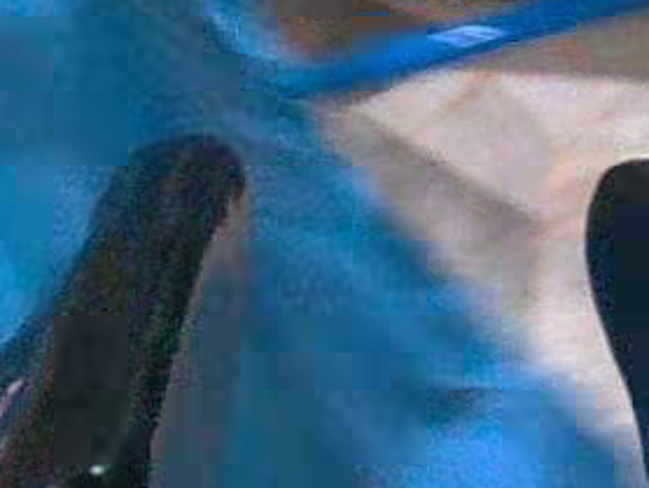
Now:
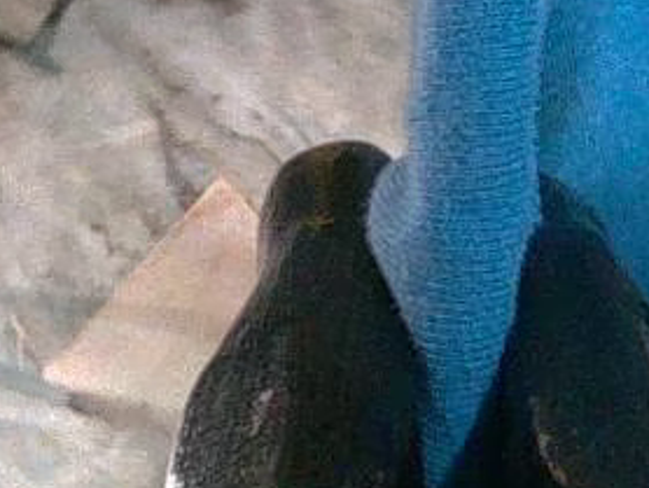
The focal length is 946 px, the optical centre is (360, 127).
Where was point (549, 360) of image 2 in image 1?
on the gripper
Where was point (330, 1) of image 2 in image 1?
hidden
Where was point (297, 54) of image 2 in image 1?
hidden
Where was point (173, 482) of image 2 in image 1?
on the gripper
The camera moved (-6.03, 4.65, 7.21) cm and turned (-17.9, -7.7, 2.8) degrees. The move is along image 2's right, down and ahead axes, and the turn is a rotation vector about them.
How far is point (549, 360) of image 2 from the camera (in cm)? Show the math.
Match in image 1: it moves with the camera, so can't triangulate
Depth: about 6.0 cm
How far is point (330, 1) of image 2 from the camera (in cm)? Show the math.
Match in image 1: hidden, so can't triangulate
Depth: about 102.6 cm
